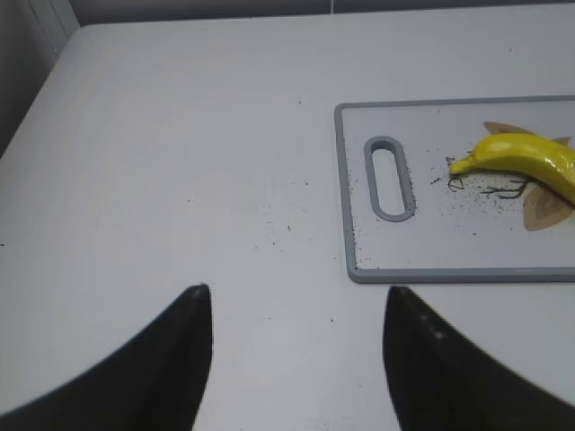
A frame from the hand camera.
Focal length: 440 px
the banana distance from fingertips (cm) ... 37
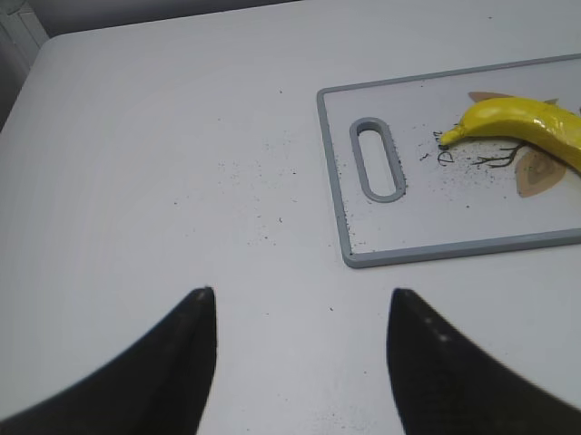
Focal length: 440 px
the banana distance from fingertips (cm) ... 37
